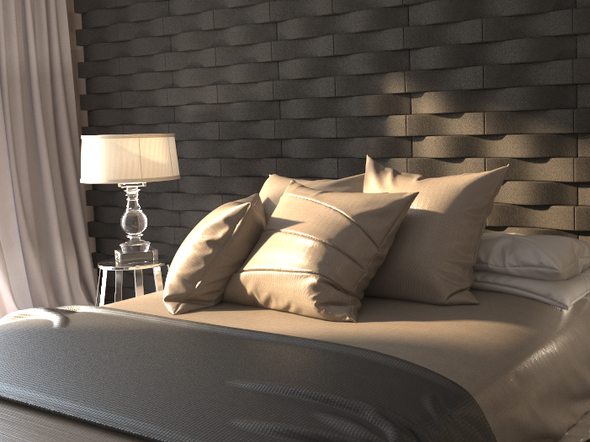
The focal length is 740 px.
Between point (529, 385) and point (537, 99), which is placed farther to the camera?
point (537, 99)

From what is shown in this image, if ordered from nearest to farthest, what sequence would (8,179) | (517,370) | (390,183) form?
1. (517,370)
2. (390,183)
3. (8,179)

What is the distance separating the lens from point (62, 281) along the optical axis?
15.5ft

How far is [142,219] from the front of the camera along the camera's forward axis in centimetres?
388

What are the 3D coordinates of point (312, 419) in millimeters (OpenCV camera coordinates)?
(40, 427, 1628)

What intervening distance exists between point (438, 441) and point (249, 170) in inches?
103

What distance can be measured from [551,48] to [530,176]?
0.54 meters

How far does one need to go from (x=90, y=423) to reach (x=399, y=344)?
0.82 m

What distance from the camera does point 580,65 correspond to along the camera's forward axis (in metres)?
2.78

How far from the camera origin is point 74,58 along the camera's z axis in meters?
5.02

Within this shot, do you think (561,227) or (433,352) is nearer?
(433,352)

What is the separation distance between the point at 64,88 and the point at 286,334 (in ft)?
10.4

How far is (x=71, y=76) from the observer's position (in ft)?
16.2

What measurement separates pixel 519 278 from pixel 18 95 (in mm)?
3275

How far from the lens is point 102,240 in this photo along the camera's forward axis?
4921 millimetres

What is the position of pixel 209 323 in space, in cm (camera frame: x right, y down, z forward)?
(-25, 31, 236)

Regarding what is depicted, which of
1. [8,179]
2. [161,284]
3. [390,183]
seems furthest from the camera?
[8,179]

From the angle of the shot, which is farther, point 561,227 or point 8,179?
point 8,179

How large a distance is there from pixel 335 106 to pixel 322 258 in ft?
4.53

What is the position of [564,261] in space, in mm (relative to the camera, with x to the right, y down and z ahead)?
(955, 150, 2539)

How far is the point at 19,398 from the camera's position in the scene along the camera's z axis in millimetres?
1923

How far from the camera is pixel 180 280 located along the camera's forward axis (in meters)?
2.71

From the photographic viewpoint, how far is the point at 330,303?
242cm
